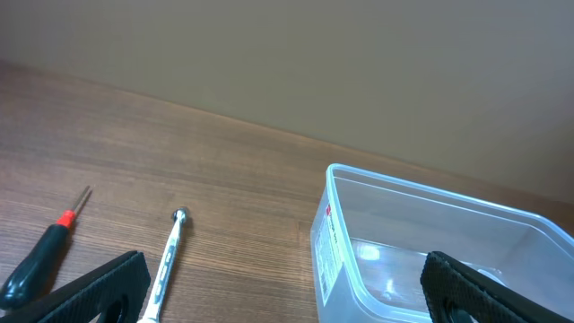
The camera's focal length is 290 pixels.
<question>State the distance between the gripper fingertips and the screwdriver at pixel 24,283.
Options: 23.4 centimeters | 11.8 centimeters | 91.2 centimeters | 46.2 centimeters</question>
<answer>23.4 centimeters</answer>
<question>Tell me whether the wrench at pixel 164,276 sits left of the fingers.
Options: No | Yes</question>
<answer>Yes</answer>
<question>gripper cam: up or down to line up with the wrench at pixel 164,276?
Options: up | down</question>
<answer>down</answer>
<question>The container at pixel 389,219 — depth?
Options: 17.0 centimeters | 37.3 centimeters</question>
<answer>37.3 centimeters</answer>
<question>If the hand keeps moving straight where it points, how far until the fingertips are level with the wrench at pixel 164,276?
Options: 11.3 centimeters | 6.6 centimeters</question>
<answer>11.3 centimeters</answer>
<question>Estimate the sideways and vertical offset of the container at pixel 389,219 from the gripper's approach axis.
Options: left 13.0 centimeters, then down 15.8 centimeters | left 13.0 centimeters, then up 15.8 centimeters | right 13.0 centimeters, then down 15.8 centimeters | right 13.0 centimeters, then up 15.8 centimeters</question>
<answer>right 13.0 centimeters, then down 15.8 centimeters</answer>
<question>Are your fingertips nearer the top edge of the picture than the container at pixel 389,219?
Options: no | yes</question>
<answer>no</answer>
